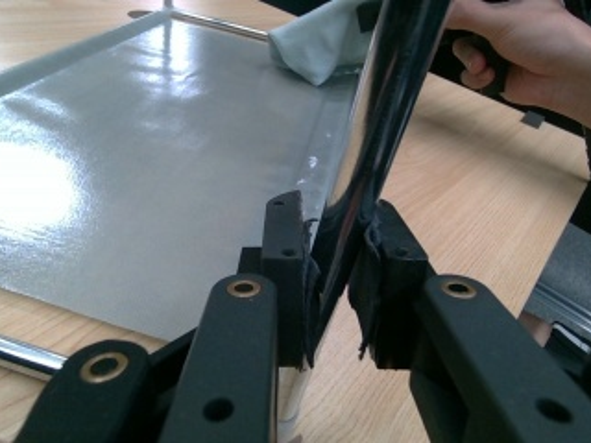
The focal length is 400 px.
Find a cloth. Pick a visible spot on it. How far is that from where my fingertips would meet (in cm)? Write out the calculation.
Where the fingertips would meet: pixel (322, 244), depth ≈ 11.2 cm
Cloth: pixel (320, 43), depth ≈ 39.9 cm
Forward = object depth − fingertip depth = 39.9 − 11.2 = 28.7 cm
Right of the fingertips ≈ 2.5 cm
Down from the fingertips ≈ -18.5 cm
Distance = √(forward² + right² + down²) = √(28.7² + 2.5² + (-18.5)²) = 34.2 cm
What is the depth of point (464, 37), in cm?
34.1
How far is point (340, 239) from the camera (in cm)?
8.8
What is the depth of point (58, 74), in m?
0.333
